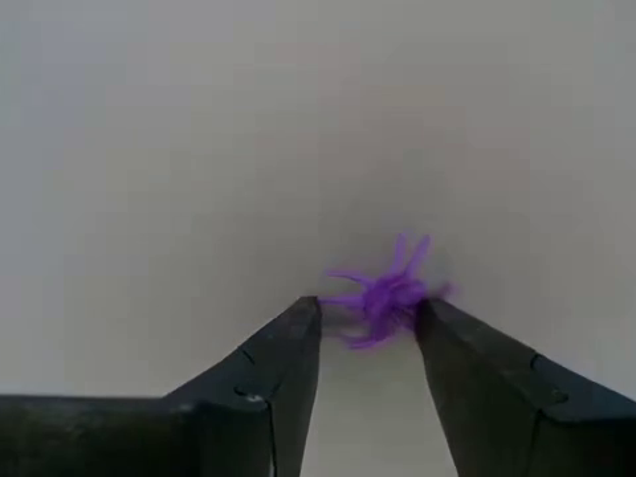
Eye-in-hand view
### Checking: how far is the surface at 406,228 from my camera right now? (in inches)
4 inches

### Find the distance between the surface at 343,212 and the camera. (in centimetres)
11 centimetres

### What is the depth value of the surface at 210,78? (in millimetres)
108 millimetres

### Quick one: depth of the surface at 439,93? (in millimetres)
104 millimetres

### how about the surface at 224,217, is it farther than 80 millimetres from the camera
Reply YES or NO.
YES

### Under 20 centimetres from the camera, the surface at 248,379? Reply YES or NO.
YES

